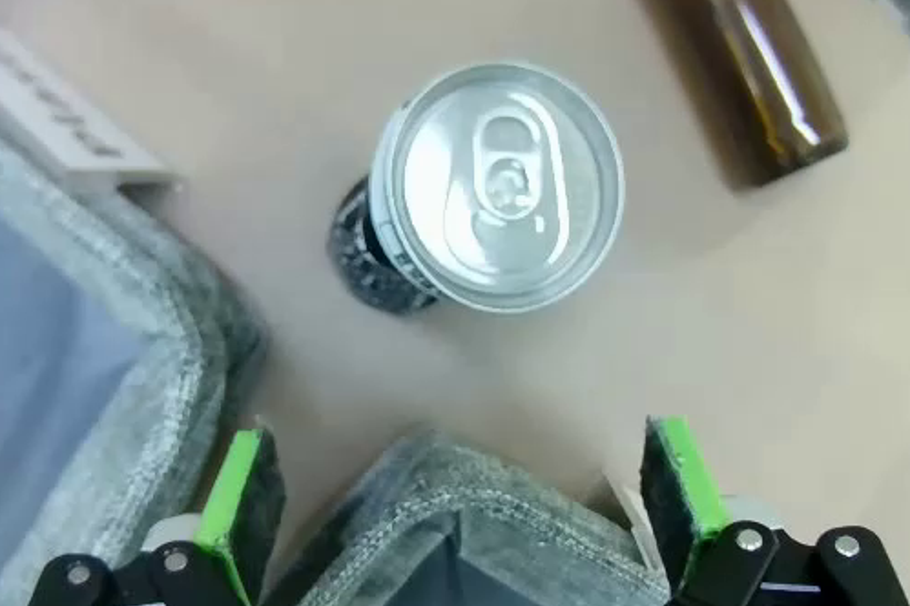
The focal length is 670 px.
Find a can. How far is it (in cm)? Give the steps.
Pixel: (487, 207)
Edge pixels: (473, 66), (477, 307)
Size in the image = √((477 - 473)² + (307 - 66)²) = 241 px
Real size ≈ 5.0 cm
Depth = focal length × real size / size in the image = 670 × 5.0 / 241 = 13.9 cm
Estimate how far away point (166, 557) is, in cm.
9.1
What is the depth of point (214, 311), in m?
0.187
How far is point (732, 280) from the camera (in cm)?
27.9
